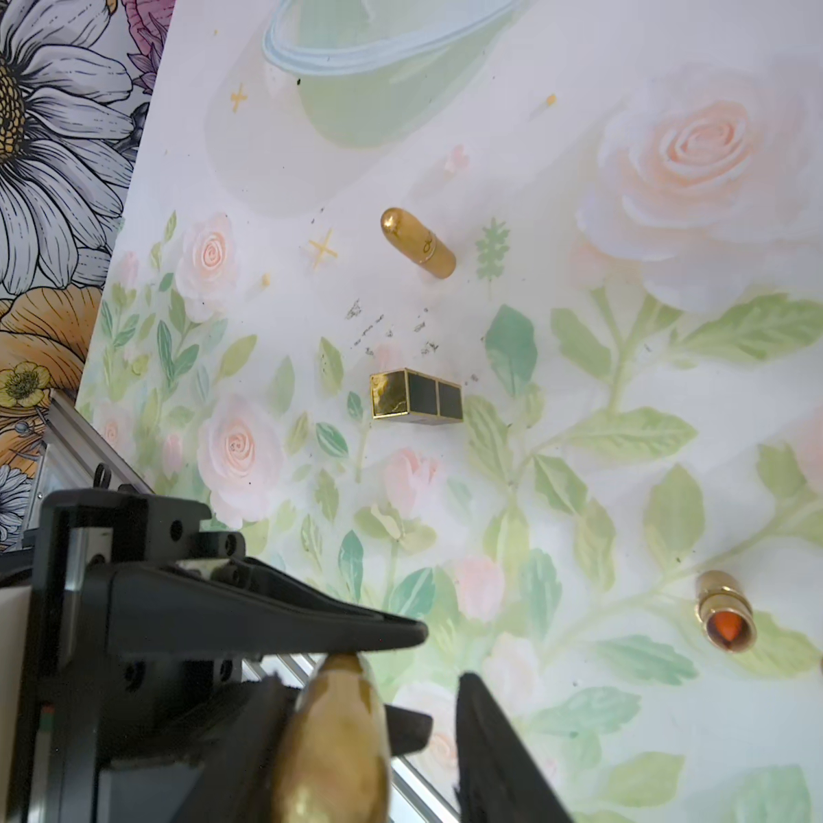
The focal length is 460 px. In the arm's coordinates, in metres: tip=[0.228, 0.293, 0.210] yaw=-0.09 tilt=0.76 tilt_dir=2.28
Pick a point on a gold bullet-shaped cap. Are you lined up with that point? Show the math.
Gold bullet-shaped cap: pixel (409, 235)
Going straight down, the gripper lands at: (571, 537)
Gap right in the image ≈ -0.073 m
Gap up in the image ≈ 0.158 m
Image right, in the arm's axes = (cos(yaw), sin(yaw)) = (cos(-0.09), sin(-0.09)) = (0.996, -0.090)
Image up, in the arm's axes = (-sin(yaw), cos(yaw)) = (0.090, 0.996)
Move = gap right × image right + gap up × image up = -0.073 × (0.996, -0.090) + 0.158 × (0.090, 0.996) = (-0.058, 0.164) m
Goal = tip + move = (0.228, 0.293) + (-0.058, 0.164) = (0.170, 0.457) m
Length of the move = √((-0.058)² + 0.164²) = 0.174 m
Lined up (within 0.02 m)? 0.174 ≥ 0.02, so no
